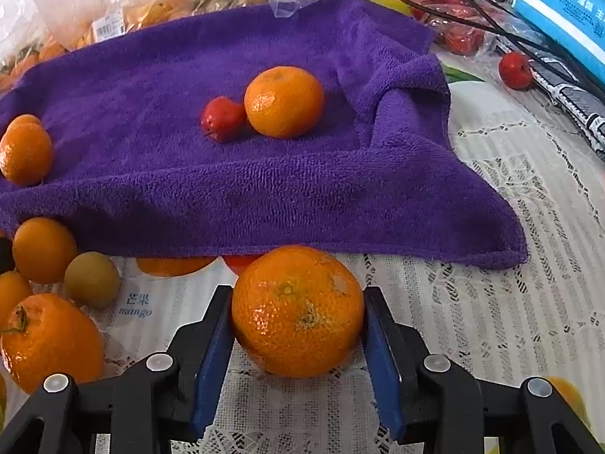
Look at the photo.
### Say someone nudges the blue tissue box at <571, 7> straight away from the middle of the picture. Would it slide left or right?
Right

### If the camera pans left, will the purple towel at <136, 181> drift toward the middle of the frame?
Yes

